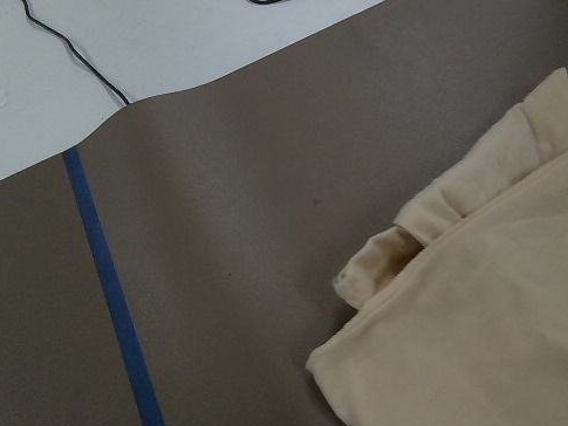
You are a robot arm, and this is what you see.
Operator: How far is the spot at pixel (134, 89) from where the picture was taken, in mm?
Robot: Roughly 521 mm from the viewpoint.
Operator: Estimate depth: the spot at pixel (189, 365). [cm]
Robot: 27.3 cm from the camera.
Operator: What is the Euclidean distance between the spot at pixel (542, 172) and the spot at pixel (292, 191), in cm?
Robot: Somewhere around 13.3 cm.
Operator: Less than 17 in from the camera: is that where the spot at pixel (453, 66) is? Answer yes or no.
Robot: Yes
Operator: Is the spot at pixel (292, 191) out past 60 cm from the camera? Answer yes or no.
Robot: No
